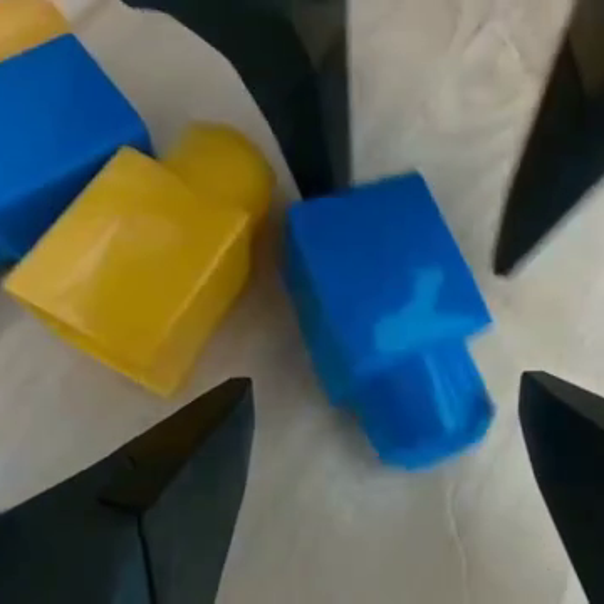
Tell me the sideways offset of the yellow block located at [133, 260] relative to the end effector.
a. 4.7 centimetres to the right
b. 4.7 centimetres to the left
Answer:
b. 4.7 centimetres to the left
